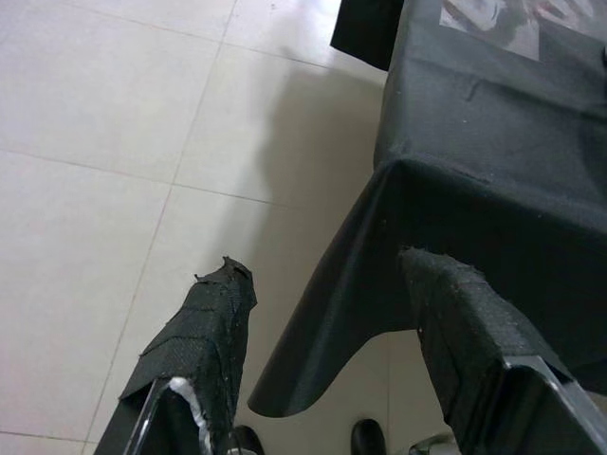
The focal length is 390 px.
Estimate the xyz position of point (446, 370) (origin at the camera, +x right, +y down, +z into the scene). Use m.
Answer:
(0.028, 0.028, 0.076)

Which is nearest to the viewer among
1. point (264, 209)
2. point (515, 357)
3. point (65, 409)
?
point (515, 357)

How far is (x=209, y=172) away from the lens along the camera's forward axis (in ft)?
3.013

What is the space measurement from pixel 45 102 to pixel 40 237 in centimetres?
35.2

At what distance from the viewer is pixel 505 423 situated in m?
0.062

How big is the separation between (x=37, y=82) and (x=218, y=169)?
1.608 ft

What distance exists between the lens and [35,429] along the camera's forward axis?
0.636 m

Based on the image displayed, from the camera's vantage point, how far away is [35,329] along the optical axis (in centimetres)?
70.1

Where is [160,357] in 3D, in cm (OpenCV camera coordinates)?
(-2.4, 2.2, 6.4)

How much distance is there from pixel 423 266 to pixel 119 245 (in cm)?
82.7

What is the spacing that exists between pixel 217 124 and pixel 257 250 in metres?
0.358

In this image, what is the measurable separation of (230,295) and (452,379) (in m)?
0.047

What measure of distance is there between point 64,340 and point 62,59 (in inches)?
28.06

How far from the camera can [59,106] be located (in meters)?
0.908

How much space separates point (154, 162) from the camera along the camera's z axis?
2.952ft

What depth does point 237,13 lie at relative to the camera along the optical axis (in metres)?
1.171

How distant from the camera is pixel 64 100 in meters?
0.918

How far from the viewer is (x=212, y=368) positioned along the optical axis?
0.067 m

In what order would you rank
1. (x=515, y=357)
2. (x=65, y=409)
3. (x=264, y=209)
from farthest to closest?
1. (x=264, y=209)
2. (x=65, y=409)
3. (x=515, y=357)

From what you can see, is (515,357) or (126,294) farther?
(126,294)

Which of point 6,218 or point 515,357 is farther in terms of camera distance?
point 6,218

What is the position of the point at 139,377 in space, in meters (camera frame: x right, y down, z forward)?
(-0.027, 0.024, 0.061)

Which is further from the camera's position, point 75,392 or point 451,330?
point 75,392
